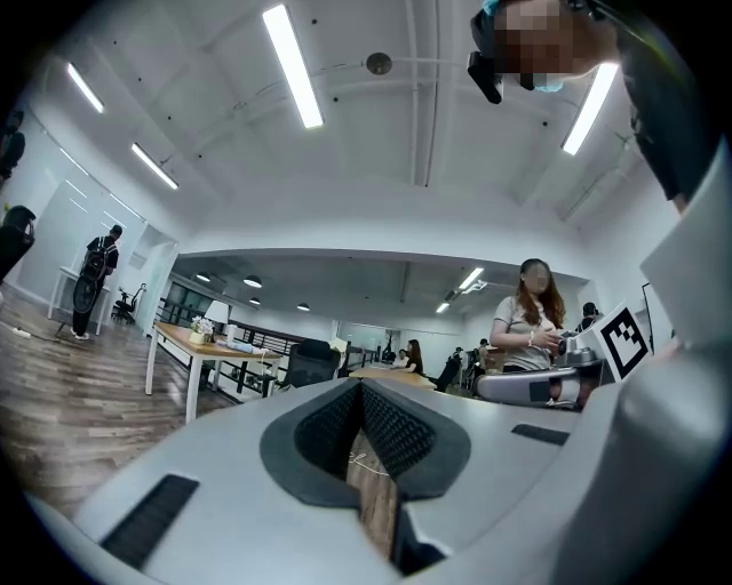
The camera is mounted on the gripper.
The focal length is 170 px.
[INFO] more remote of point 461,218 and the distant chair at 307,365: point 461,218
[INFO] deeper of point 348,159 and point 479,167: point 348,159
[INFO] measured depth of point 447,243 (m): 1.92
